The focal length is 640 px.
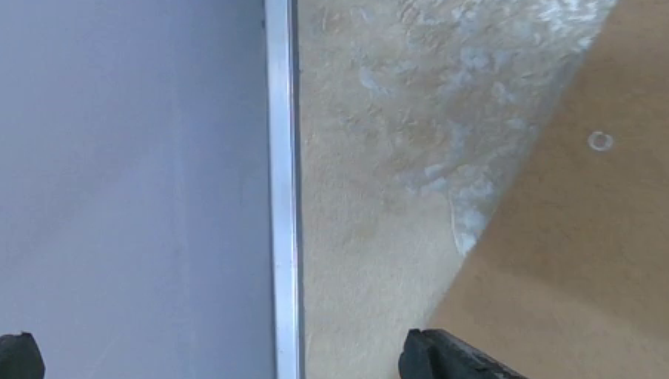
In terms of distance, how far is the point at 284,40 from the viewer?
0.198m

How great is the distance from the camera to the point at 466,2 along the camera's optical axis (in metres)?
0.168

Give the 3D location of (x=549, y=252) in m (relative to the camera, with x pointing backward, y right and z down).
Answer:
(-0.172, 0.055, 0.017)

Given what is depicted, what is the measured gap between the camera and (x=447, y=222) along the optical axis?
0.603ft

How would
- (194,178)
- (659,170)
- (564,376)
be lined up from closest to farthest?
(659,170) < (564,376) < (194,178)

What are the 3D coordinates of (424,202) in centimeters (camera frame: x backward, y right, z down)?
(-18.6, 2.5, 0.4)

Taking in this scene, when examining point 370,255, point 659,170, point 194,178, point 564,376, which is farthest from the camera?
point 194,178

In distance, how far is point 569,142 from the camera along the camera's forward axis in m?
0.164

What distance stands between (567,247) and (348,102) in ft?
0.235

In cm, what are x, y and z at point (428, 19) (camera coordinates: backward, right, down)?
(-17.4, 2.4, -4.4)

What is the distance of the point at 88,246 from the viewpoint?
0.625 feet

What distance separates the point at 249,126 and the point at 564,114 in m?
0.097

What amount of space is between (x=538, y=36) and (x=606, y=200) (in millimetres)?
43

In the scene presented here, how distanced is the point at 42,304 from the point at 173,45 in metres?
0.093

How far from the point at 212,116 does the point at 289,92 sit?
0.033 meters

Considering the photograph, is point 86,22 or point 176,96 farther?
point 176,96

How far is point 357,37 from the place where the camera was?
18.4 cm

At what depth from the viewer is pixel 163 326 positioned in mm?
228

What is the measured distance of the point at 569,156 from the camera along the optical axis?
0.165 metres

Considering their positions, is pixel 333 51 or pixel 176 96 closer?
pixel 333 51

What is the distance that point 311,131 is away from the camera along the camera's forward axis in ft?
0.652

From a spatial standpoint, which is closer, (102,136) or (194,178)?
(102,136)
